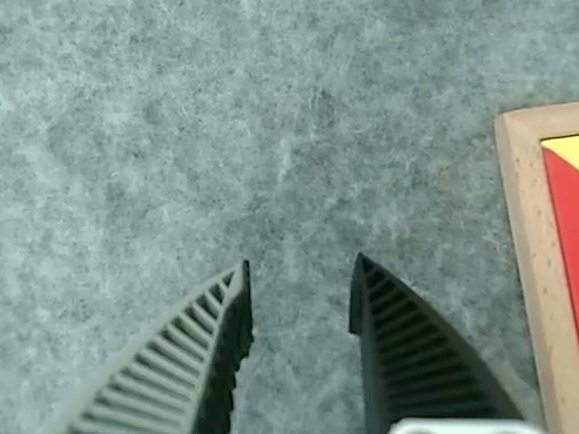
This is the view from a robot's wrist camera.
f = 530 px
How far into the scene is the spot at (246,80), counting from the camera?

around 15.9 centimeters

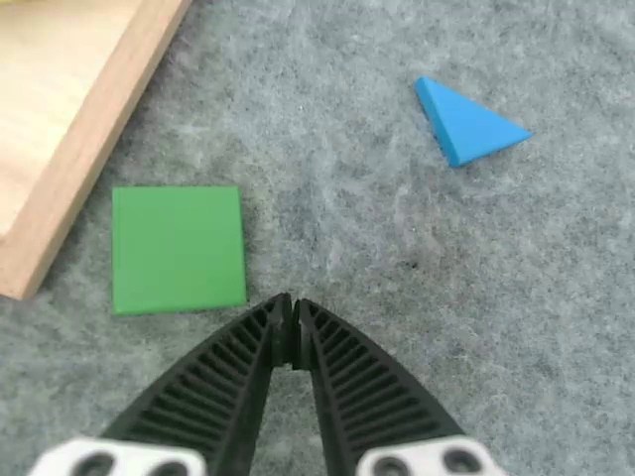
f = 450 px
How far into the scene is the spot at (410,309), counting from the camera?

around 15.6 centimeters

